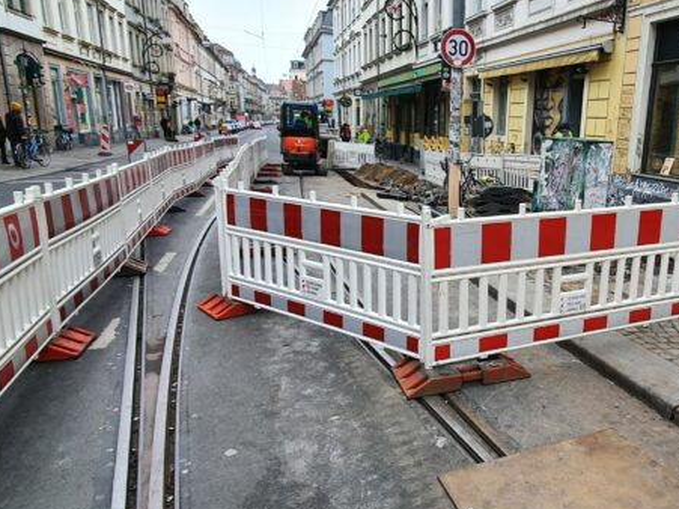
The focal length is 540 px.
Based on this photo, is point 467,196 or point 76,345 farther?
point 467,196

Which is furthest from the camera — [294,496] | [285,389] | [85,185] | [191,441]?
[85,185]

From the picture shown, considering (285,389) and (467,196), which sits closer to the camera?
(285,389)

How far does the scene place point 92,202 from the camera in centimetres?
565

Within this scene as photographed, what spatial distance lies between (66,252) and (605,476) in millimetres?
4446

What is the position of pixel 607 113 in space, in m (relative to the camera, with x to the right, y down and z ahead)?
(5.22, -2.74, 10.12)

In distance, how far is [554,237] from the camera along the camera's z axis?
3679 millimetres

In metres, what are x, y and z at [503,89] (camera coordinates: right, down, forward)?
(4.99, -5.00, 16.02)

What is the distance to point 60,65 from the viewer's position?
27533 millimetres

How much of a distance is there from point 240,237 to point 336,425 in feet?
7.70

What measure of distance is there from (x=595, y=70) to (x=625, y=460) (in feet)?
32.2

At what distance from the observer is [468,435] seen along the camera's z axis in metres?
3.15

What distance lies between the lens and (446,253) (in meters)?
3.48

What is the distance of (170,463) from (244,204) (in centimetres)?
256

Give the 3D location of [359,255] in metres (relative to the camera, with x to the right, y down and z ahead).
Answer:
(0.15, 0.01, 3.99)

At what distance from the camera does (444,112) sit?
70.6 ft

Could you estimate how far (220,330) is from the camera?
4961mm

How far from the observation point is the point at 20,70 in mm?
22872

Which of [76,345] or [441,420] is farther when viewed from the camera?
[76,345]

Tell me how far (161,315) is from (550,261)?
3.65 metres

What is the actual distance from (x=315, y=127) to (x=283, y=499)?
18.5 metres

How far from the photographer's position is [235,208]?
516 cm

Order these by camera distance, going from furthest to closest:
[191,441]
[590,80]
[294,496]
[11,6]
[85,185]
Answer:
[11,6] → [590,80] → [85,185] → [191,441] → [294,496]
